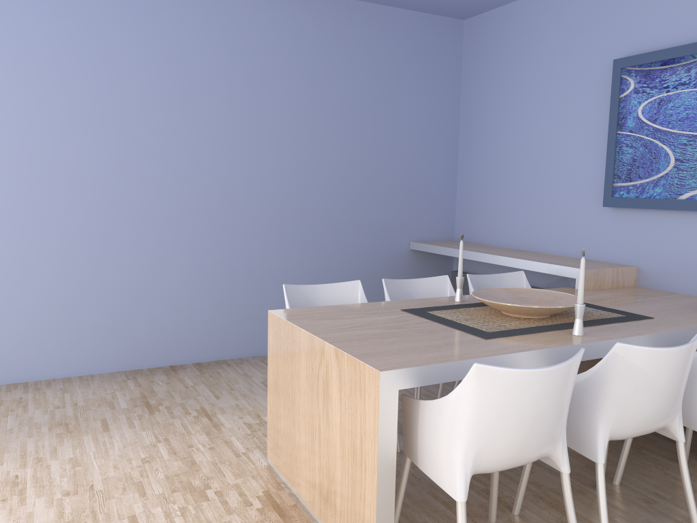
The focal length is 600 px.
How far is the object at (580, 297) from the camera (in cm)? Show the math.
Edge pixels: (583, 248), (578, 336)
Real span ~ 34.4 cm
Apparent span = sqrt((583 - 578)**2 + (336 - 248)**2) = 88 px
Depth = focal length * real span / apparent span = 600 * 34.4 / 88 = 234.5 cm
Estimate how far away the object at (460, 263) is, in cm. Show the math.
Edge pixels: (462, 234), (458, 302)
Real span ~ 34.5 cm
Apparent span = sqrt((462 - 458)**2 + (302 - 234)**2) = 68 px
Depth = focal length * real span / apparent span = 600 * 34.5 / 68 = 304.4 cm
